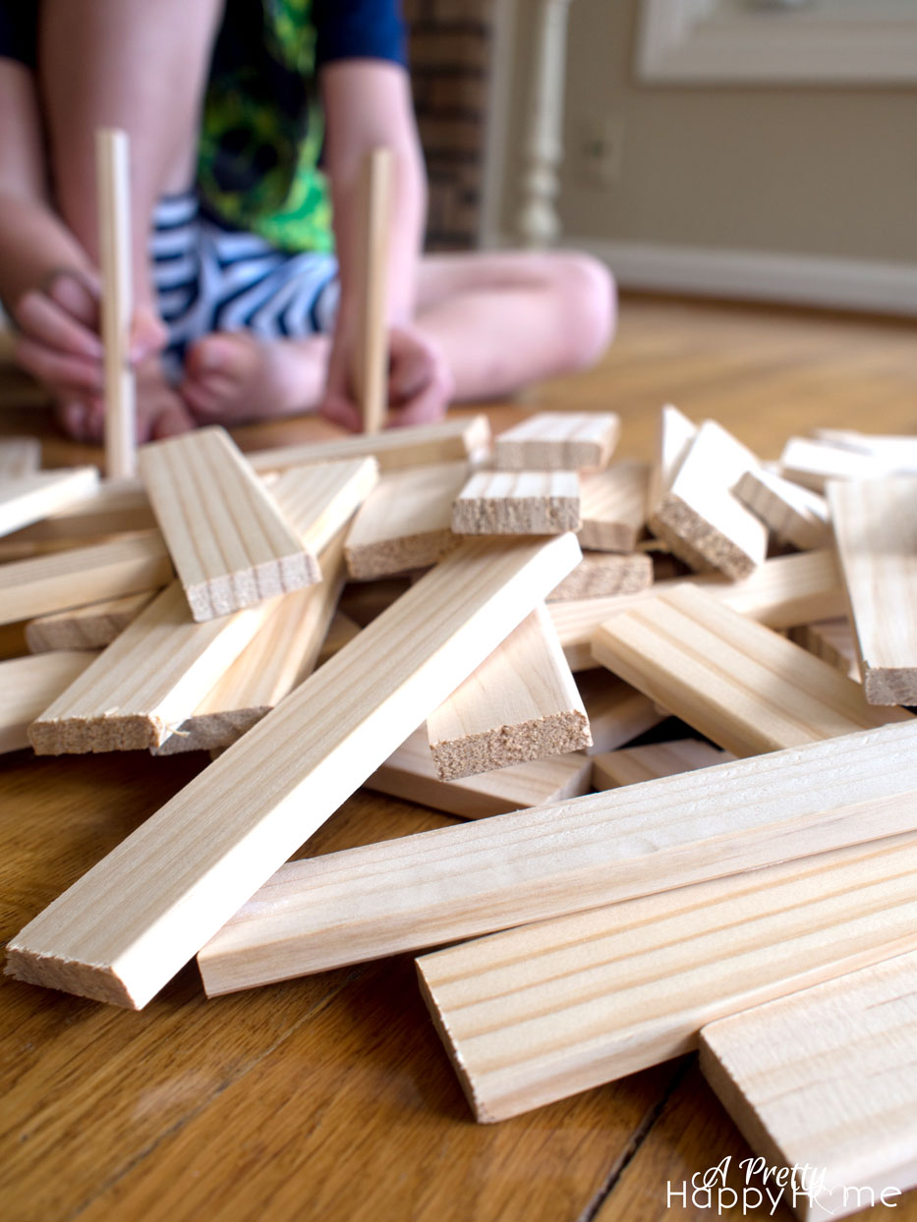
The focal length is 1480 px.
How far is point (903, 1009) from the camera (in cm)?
43.3
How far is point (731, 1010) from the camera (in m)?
0.434
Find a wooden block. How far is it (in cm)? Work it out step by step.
Position in the image: (281, 781)
Edges: (51, 986), (570, 536)
Apparent size = sqrt((570 - 51)^2 + (986 - 536)^2) = 687 px
Physical size ≈ 21.6 cm
Depth = focal length * physical size / apparent size = 1480 * 21.6 / 687 = 46.5 cm
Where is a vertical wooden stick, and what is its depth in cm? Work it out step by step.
Position in the image: (115, 300)
Edges: (110, 129), (120, 478)
Apparent size = sqrt((120 - 110)^2 + (478 - 129)^2) = 349 px
Physical size ≈ 17.1 cm
Depth = focal length * physical size / apparent size = 1480 * 17.1 / 349 = 72.5 cm
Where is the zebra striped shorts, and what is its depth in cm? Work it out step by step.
Position in the image: (234, 280)
Edges: (150, 255), (336, 309)
Apparent size = sqrt((336 - 150)^2 + (309 - 255)^2) = 194 px
Physical size ≈ 13.9 cm
Depth = focal length * physical size / apparent size = 1480 * 13.9 / 194 = 106.0 cm
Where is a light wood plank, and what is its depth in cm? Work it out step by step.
Position in the image: (731, 675)
Edges: (601, 626), (907, 719)
Apparent size = sqrt((907 - 601)^2 + (719 - 626)^2) = 320 px
Physical size ≈ 11.3 cm
Depth = focal length * physical size / apparent size = 1480 * 11.3 / 320 = 52.3 cm
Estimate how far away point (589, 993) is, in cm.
43.6
